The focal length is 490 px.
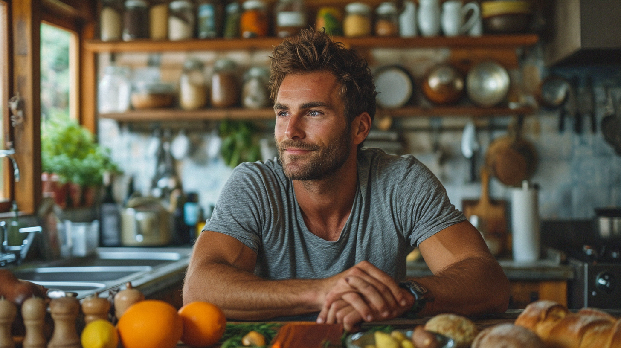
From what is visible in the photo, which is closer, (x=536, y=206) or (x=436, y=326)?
(x=436, y=326)

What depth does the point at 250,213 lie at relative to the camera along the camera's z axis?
1.36 meters

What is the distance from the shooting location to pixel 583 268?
7.12 feet

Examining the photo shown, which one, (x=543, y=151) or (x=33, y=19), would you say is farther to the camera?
(x=543, y=151)

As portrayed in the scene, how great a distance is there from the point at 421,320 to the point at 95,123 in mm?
2598

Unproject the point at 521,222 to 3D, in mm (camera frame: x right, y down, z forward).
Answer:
(1042, 239, 2430)

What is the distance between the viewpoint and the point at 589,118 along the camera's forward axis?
9.18 ft

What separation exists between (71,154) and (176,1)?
1024 millimetres

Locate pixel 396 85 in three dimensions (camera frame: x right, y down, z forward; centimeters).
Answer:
(48, -50, 277)

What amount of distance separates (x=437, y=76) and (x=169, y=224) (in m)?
1.66

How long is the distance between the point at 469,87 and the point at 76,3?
2205mm

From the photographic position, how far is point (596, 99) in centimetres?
278

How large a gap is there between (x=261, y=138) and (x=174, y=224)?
699 mm

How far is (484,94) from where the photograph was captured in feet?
8.98

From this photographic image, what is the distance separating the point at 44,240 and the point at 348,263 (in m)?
1.45

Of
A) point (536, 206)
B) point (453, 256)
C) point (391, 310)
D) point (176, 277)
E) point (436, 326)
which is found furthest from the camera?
point (536, 206)

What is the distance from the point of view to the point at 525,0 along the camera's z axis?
280 cm

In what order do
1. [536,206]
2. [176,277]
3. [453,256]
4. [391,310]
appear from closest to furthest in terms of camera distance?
[391,310]
[453,256]
[176,277]
[536,206]

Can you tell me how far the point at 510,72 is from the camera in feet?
9.23

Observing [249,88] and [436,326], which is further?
[249,88]

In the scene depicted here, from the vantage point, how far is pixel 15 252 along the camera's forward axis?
1.83 meters

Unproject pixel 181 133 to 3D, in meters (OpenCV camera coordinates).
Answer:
(-0.76, -0.24, 2.90)

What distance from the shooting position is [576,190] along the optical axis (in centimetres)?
280
